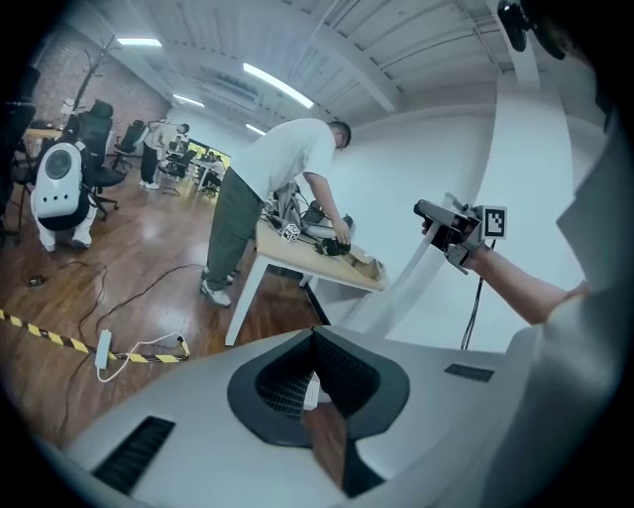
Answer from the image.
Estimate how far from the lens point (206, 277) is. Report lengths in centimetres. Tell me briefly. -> Roughly 102 centimeters from the viewpoint.
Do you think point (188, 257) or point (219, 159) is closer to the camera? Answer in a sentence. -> That's point (188, 257).
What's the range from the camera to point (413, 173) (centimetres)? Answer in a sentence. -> Its depth is about 118 centimeters.
